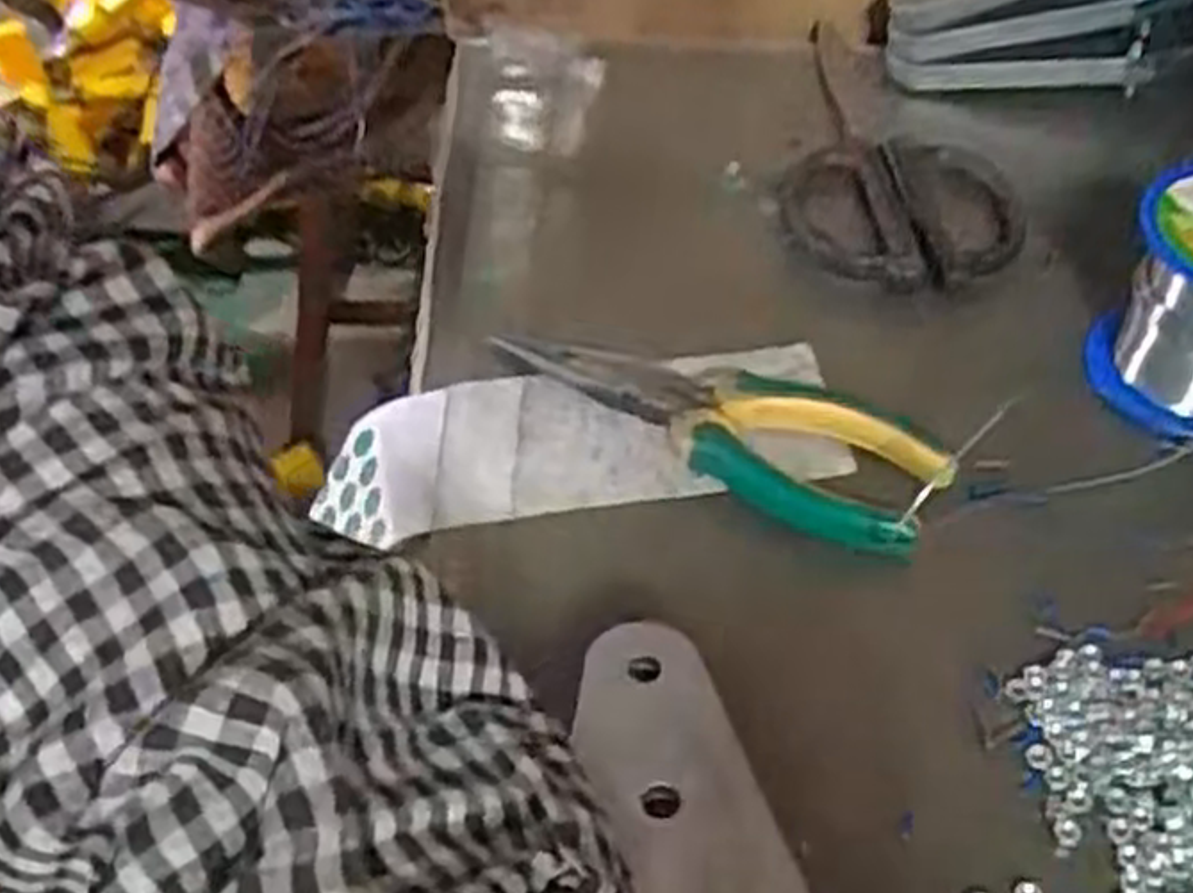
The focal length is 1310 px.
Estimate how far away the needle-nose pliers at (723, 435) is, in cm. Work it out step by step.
Edges: (493, 338), (917, 532)
True size across the line of sight ~ 14.6 cm
Size in the image = sqrt((917 - 493)**2 + (532 - 338)**2) = 466 px
Distance = focal length * true size / size in the image = 1310 * 14.6 / 466 = 41.0 cm
